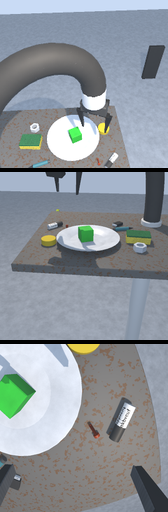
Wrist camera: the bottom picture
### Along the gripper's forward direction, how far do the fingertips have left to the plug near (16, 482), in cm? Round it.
14

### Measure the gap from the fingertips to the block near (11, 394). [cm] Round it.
14

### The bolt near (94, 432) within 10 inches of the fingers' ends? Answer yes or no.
yes

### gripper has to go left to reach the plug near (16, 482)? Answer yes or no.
yes

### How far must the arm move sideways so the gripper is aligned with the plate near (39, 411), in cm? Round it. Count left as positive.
6

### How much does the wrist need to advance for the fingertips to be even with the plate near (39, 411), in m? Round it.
0.16

